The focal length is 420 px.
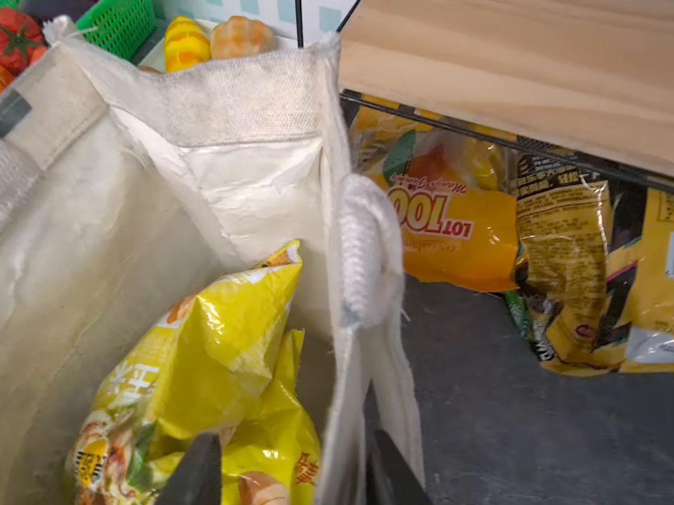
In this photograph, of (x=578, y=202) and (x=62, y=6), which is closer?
(x=578, y=202)

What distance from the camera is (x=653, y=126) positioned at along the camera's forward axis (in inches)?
9.22

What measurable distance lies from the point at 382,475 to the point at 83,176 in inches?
6.49

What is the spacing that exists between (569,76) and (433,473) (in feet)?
0.84

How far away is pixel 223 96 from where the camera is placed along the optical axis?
0.520ft

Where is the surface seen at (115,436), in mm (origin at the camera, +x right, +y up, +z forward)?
(-87, -67, 158)

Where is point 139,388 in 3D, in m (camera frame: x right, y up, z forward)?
(-0.084, -0.054, 0.171)

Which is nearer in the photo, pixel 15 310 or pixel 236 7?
pixel 15 310

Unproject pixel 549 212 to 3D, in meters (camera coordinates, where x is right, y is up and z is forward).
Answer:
(0.151, 0.029, 0.318)

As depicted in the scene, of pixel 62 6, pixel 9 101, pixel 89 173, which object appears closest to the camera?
pixel 9 101

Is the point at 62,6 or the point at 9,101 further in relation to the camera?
the point at 62,6

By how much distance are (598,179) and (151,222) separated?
0.30 meters

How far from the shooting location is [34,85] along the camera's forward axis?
0.499ft

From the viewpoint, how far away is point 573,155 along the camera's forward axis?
23.7cm

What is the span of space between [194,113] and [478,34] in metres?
0.20

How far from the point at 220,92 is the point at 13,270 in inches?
4.22

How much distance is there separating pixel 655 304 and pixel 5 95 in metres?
0.36

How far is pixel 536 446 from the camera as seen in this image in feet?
1.04

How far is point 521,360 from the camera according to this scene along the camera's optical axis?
34.5 cm

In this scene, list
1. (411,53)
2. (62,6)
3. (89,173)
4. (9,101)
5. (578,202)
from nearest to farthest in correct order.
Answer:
(9,101) → (89,173) → (411,53) → (578,202) → (62,6)

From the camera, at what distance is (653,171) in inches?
9.03

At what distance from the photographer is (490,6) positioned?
0.29m

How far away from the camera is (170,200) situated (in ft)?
0.67
